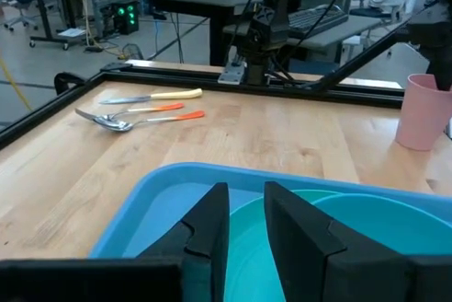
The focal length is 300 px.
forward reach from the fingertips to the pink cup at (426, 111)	326 mm.
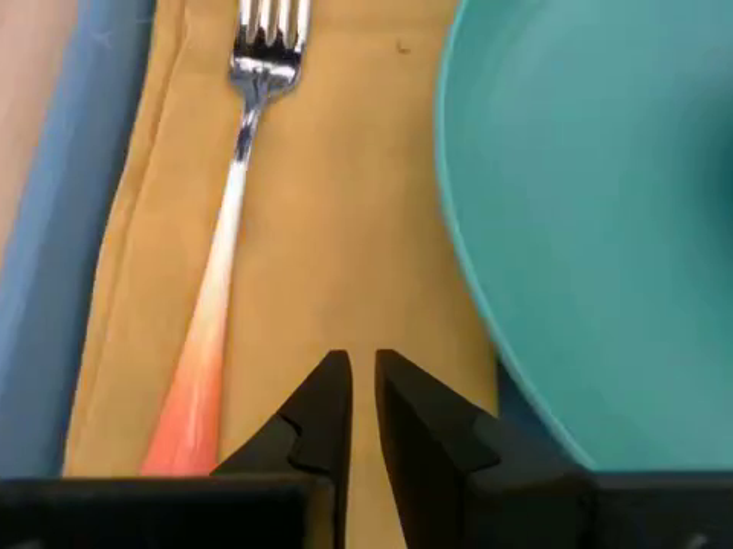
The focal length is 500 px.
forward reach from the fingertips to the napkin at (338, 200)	54 mm.
